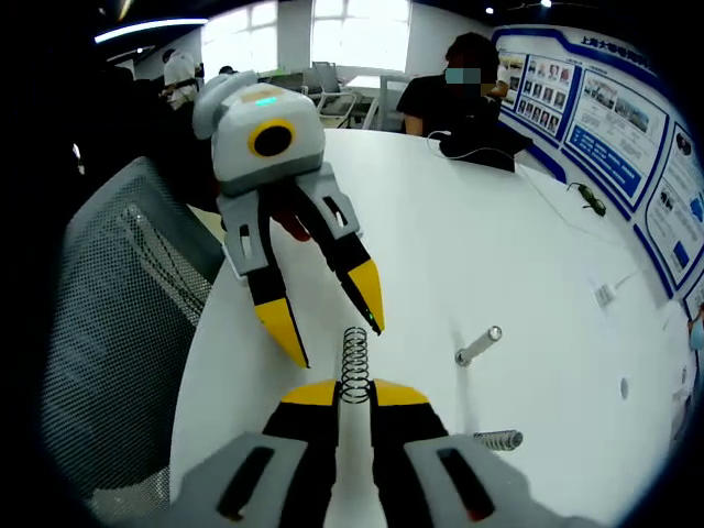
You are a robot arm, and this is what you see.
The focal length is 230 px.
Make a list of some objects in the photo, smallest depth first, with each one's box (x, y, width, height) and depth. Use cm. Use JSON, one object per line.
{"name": "black laptop", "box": [437, 97, 97, 75], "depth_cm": 42.7}
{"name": "gray mesh chair", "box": [376, 75, 35, 57], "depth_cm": 87.8}
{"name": "gray mesh chair", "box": [312, 62, 60, 59], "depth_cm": 152.4}
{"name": "gray mesh chair", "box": [304, 63, 54, 60], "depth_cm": 178.6}

